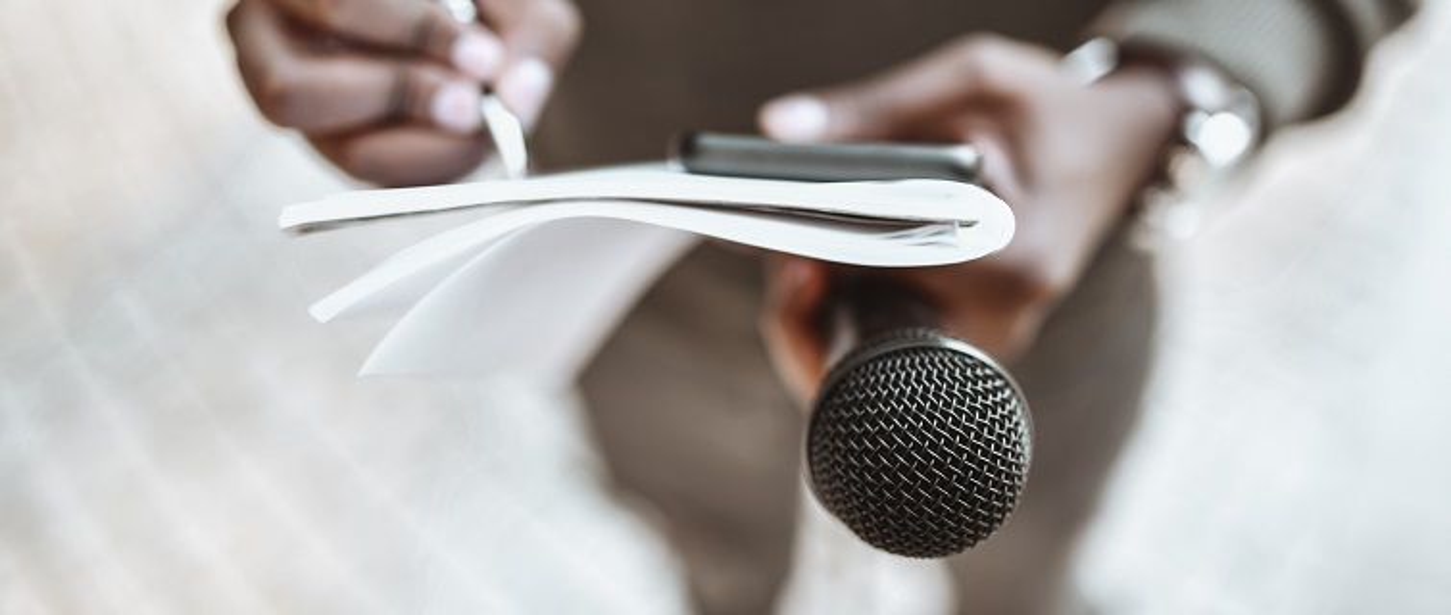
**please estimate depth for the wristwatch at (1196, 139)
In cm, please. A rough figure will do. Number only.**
53

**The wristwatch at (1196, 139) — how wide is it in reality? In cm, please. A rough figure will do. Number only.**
4

